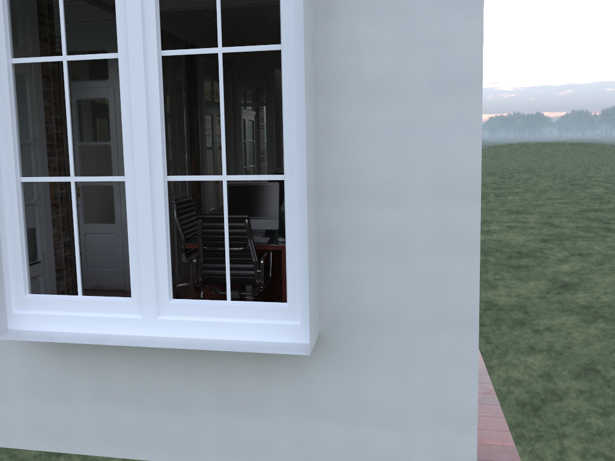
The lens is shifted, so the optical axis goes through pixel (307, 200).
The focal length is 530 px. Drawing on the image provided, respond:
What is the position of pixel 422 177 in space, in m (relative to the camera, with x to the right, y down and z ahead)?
(0.49, -0.10, 2.28)

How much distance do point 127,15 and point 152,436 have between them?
6.57 feet

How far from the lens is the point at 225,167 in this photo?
7.63 ft

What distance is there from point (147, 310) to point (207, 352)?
36 cm

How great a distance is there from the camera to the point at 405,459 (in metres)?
2.43

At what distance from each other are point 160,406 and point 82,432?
465 mm

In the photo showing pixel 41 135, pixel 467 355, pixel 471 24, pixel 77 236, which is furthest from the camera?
pixel 41 135

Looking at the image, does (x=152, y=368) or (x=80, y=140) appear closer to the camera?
(x=152, y=368)

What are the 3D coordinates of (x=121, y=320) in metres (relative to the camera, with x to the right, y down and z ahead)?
(-0.86, 0.55, 2.45)

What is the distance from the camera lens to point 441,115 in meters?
2.24

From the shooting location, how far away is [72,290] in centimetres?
427

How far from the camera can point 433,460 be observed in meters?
2.40

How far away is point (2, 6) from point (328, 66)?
1.50 m

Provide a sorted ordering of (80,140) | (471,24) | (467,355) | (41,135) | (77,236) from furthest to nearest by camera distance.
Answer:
(80,140) → (41,135) → (77,236) → (467,355) → (471,24)

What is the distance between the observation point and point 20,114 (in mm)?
3730

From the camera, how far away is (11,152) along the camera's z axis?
247 cm

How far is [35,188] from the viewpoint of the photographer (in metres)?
3.87

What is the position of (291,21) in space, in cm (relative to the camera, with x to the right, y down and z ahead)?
(-7, -74, 219)

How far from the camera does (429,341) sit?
235 cm

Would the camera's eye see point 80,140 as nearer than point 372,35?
No

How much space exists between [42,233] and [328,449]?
2.68 meters

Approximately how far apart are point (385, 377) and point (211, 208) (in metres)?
5.19

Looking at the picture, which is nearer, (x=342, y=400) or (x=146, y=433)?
(x=342, y=400)
